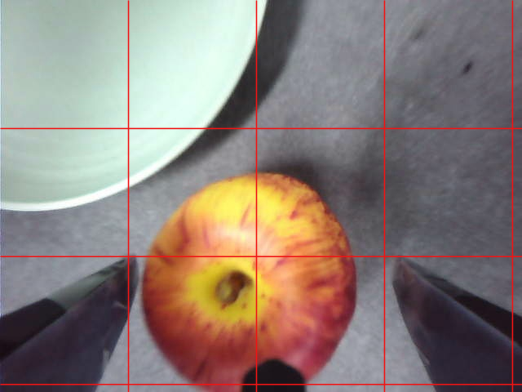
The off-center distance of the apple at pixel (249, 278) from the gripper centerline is 6 mm to the left.
